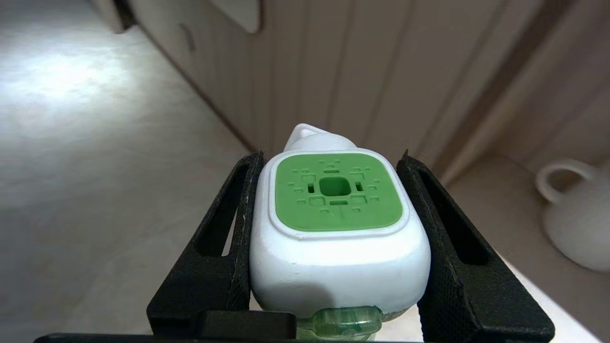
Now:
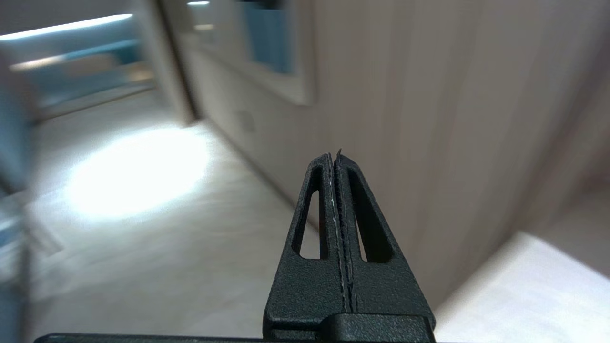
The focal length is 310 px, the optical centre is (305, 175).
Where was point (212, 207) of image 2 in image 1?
[149, 131]
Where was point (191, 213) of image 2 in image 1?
[126, 135]
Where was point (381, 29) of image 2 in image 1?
out of view
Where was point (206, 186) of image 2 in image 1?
[142, 107]
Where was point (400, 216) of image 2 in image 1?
hidden
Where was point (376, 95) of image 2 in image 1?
[329, 39]
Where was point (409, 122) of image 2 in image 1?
[357, 73]
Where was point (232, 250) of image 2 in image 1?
[173, 177]
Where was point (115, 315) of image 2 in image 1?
[45, 238]
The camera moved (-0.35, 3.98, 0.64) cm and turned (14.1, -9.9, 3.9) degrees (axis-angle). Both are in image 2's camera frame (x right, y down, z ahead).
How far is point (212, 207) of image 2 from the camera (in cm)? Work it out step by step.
Match in image 1: (149, 131)
Lens distortion: small
Without the rotation = (149, 131) rotated by (-14.1, 9.9, -3.9) degrees = (212, 216)
Shift in y = 216 - 207 = 9 px, too small to triangulate
Estimated depth ~ 143.4 cm
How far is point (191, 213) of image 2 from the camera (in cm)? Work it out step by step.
Match in image 1: (126, 135)
Lens distortion: small
Without the rotation = (126, 135) rotated by (-14.1, 9.9, -3.9) degrees = (192, 222)
Shift in y = 222 - 213 = 9 px, too small to triangulate
Estimated depth ~ 143.9 cm
